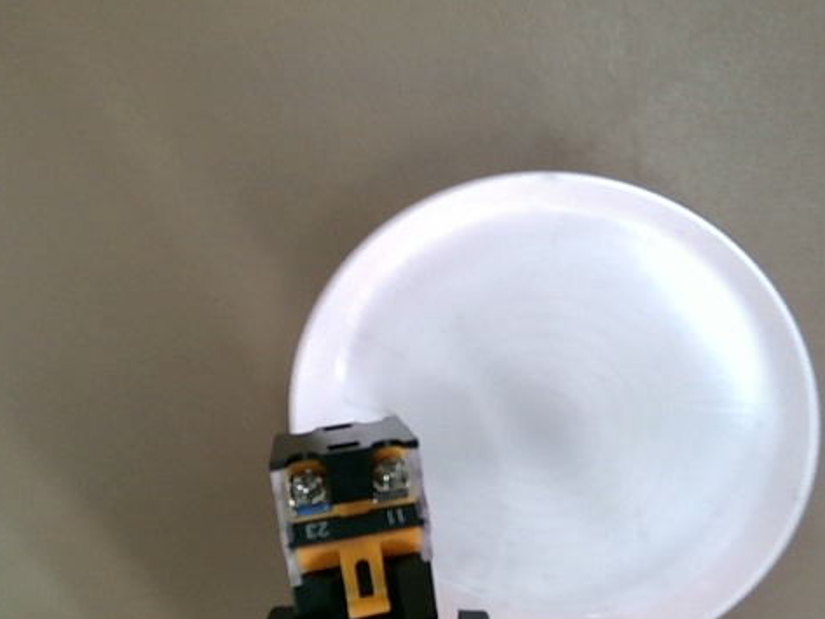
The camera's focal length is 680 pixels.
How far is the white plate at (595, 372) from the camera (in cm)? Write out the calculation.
Physical size ≈ 18.3 cm
Edges: (420, 203), (720, 615)
Size in the image = √((720 − 420)² + (615 − 203)²) = 510 px
Distance from the camera = focal length × physical size / size in the image = 680 × 18.3 / 510 = 24.4 cm
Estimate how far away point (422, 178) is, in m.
0.242
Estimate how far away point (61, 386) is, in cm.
30.1
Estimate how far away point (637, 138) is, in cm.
22.3
